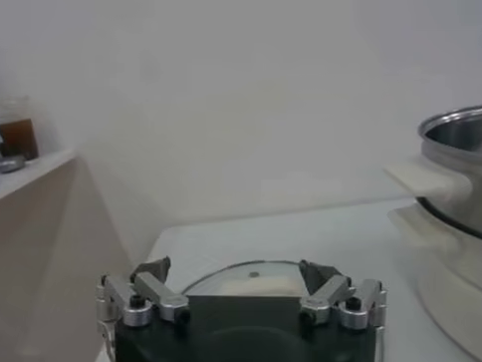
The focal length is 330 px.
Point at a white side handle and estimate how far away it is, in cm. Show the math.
Location: (426, 179)
Edges: (391, 164), (465, 197)
Size in the image = √((465 − 391)² + (197 − 164)²) = 81 px
Physical size ≈ 7.9 cm
Distance from the camera = focal length × physical size / size in the image = 330 × 7.9 / 81 = 32.2 cm
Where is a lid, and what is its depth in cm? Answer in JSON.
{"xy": [256, 278], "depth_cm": 50.7}
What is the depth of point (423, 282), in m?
0.399
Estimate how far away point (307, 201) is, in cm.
70.9
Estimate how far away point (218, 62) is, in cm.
64.0
